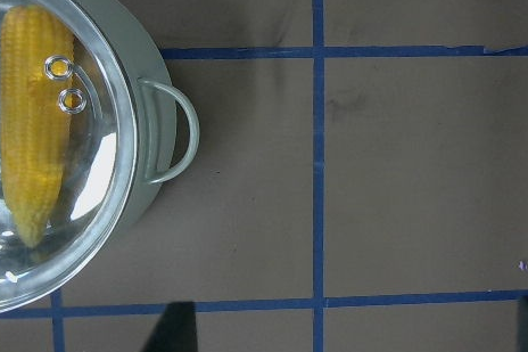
Is the corn @ <33, 125> on the left or right of the gripper as seen in the photo?
It's left for the corn @ <33, 125>.

What lateral offset do the fingertips have to make up to be aligned with the pot @ <64, 99>?
0.196 meters left, more or less.

How far should I advance the hand so its fingertips are level with the corn @ <33, 125>?
It's 0.224 meters.

Forward gap along the gripper's pointing direction between gripper tips and the pot @ <64, 99>?
About 0.233 meters, forward only.

